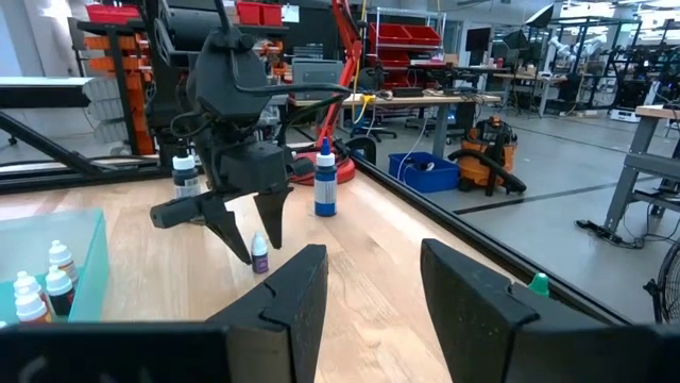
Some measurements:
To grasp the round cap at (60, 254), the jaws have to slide left.
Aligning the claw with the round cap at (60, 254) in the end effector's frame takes 28.0 centimetres left and 11.4 centimetres down.
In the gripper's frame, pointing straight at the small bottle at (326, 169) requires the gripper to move down.
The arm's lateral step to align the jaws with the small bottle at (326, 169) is 3.3 centimetres left.
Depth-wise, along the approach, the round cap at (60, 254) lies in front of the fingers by 18.7 centimetres.
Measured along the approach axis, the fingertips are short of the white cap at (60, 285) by 16.2 centimetres.
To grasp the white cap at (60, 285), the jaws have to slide left.
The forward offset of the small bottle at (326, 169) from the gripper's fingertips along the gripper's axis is 39.4 centimetres.
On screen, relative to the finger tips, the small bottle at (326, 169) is higher.
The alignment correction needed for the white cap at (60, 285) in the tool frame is 26.6 centimetres left and 13.1 centimetres down.
